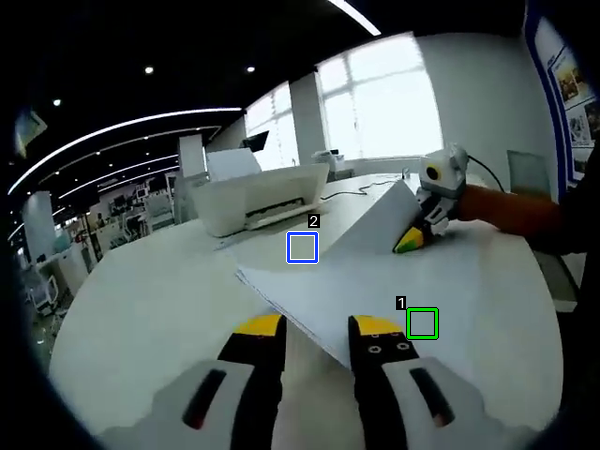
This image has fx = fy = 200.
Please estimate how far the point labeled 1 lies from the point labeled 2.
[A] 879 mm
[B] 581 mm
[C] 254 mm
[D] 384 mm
[C] 254 mm
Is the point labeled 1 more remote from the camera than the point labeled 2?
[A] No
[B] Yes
[A] No
